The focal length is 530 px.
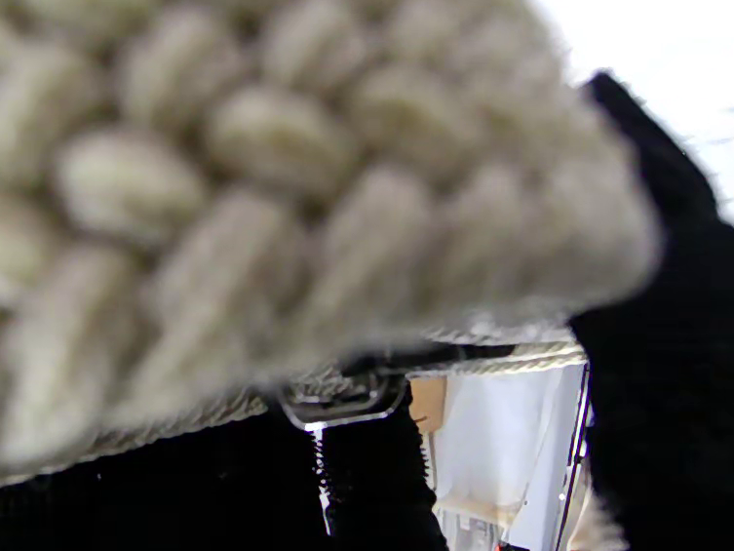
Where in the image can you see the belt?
(156, 198)

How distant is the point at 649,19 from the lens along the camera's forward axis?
0.284 meters

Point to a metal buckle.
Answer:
[344,402]

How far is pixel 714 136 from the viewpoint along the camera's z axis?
16.43 inches

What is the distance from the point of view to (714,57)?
0.313 m

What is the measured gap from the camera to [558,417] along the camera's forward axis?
5.508ft

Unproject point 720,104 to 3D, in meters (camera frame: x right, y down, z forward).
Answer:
(0.206, -0.101, 0.369)

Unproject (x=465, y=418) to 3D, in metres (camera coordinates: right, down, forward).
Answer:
(0.212, 0.322, 1.242)

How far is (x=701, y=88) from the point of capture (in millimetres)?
348

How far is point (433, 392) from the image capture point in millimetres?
1120

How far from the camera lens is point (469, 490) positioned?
124.4cm

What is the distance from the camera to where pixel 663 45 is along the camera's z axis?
1.000ft
